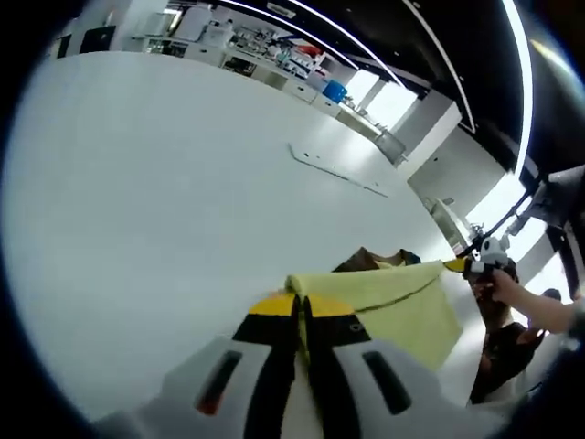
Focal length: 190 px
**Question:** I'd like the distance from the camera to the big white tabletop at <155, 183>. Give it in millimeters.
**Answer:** 138 millimeters

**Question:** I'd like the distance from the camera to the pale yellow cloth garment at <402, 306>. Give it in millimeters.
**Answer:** 190 millimeters

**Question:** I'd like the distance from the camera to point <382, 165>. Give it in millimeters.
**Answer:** 710 millimeters

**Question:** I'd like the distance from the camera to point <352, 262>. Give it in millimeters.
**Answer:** 200 millimeters

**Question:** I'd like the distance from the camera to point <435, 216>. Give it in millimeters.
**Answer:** 2083 millimeters

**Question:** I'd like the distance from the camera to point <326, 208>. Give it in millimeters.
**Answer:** 261 millimeters

